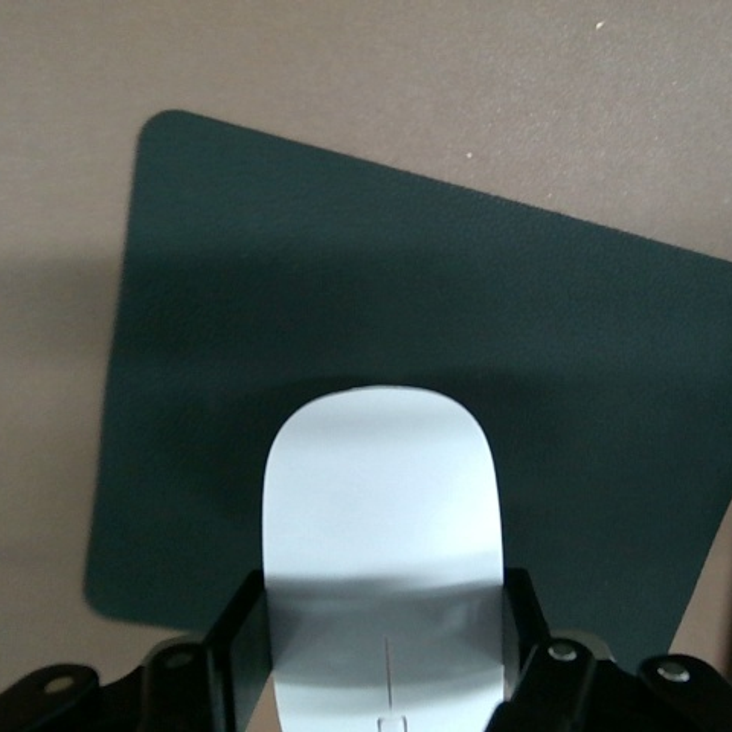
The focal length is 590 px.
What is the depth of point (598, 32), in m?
0.162
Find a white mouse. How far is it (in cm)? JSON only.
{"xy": [383, 552], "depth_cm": 14.6}
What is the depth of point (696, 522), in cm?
20.5
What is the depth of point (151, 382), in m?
0.177
